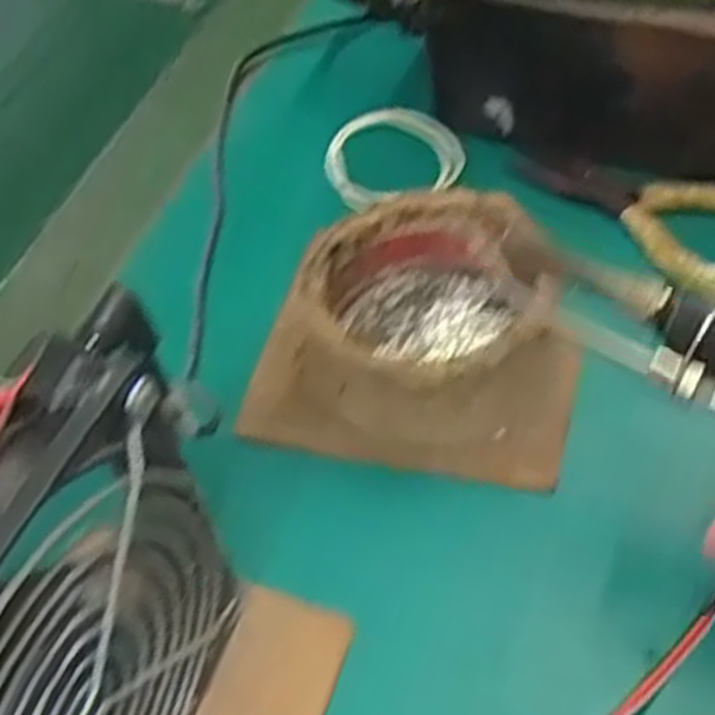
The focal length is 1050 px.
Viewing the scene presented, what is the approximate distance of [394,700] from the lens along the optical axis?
0.302 metres

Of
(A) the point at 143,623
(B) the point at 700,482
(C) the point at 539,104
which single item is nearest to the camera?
(A) the point at 143,623

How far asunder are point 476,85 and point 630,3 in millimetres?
72

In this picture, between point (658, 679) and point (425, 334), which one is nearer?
point (658, 679)

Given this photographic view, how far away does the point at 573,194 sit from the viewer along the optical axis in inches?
16.34

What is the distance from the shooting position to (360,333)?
0.375 m

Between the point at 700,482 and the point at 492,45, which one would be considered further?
the point at 492,45

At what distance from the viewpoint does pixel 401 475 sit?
341 mm

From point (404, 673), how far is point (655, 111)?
22.9 cm

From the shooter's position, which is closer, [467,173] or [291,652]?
[291,652]

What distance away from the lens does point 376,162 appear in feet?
1.440

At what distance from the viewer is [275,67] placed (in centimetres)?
49.3

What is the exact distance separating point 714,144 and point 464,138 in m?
0.102

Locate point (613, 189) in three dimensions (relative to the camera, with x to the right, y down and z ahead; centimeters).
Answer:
(10.1, -6.6, 41.0)

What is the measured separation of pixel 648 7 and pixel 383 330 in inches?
5.82

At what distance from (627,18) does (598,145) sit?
0.056 metres

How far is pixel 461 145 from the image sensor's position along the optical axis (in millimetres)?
436

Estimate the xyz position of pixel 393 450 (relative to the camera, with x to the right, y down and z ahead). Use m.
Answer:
(0.012, 0.031, 0.345)

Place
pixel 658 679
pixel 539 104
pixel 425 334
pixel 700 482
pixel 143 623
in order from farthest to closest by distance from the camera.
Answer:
pixel 539 104 → pixel 425 334 → pixel 700 482 → pixel 658 679 → pixel 143 623

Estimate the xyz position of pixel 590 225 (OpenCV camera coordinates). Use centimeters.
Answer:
(9.1, -5.1, 40.6)

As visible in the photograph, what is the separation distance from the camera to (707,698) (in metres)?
0.281

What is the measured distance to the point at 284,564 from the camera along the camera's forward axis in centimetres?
32.4

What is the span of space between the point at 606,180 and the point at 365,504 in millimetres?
171
